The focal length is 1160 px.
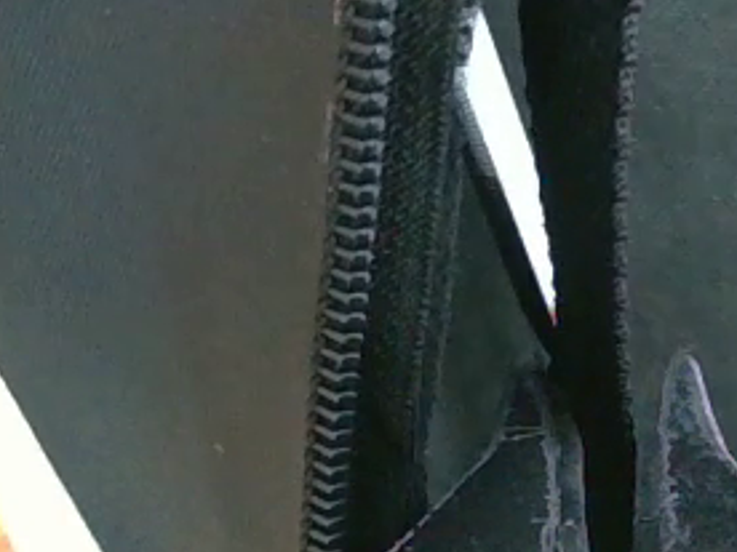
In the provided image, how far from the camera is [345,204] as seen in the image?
0.11 m

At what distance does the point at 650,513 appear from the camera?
90 millimetres

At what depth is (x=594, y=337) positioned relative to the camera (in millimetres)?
118

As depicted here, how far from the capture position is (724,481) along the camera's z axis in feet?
0.32

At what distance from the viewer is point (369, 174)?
0.345 ft
